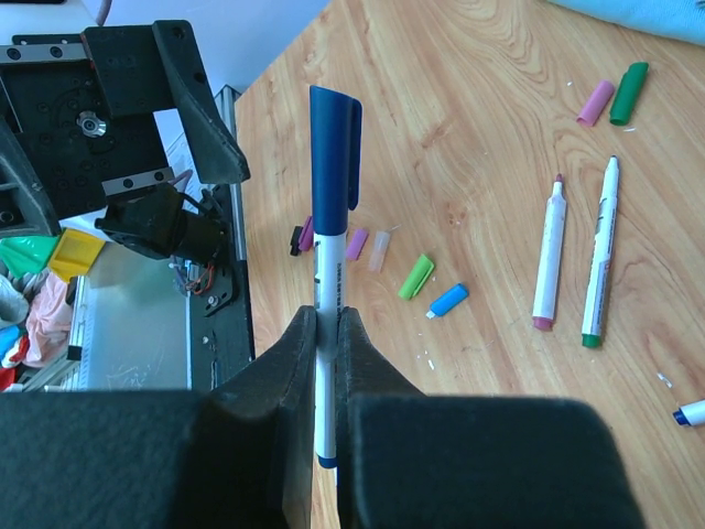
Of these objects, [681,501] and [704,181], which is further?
[704,181]

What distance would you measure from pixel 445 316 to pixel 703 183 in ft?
0.61

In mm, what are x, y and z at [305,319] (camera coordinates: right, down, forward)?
(-13, 17, 128)

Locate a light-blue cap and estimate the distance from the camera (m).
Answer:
(447, 300), 0.337 m

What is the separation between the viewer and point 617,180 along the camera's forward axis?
282 millimetres

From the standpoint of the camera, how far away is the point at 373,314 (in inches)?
15.41

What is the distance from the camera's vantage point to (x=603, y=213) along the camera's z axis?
10.96 inches

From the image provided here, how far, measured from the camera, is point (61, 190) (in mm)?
242

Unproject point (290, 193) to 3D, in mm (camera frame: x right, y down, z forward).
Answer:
(-73, -84, 529)

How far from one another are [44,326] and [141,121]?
42.67 inches

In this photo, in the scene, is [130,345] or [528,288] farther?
[130,345]

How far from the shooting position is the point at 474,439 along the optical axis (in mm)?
32

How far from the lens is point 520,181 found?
0.33 m

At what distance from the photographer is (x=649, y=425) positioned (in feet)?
0.79

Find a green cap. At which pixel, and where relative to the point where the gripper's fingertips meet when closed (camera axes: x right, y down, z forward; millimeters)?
(415, 276), offset (62, -7, 213)

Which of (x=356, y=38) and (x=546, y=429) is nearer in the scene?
(x=546, y=429)

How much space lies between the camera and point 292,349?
0.333 feet

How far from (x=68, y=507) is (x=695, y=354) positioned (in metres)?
0.30

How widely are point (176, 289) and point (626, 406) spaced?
0.58 m
